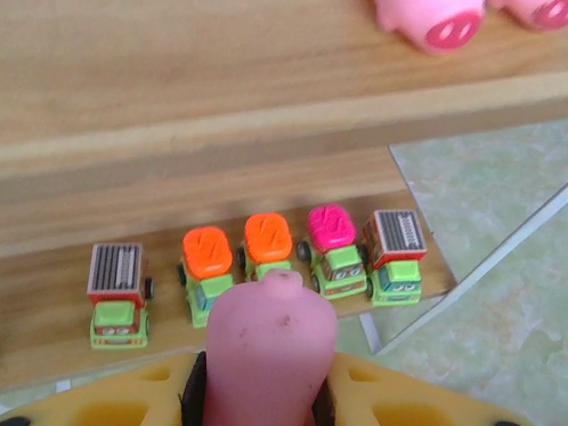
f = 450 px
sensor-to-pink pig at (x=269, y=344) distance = 0.077 m.
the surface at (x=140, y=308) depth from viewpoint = 0.240 m.
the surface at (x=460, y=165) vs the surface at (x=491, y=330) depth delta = 0.111 m.
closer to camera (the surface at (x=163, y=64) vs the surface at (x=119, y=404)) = The surface at (x=119, y=404).
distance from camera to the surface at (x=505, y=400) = 0.425 m.
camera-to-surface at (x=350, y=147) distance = 0.128 m.
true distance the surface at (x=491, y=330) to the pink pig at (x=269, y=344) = 0.444 m.
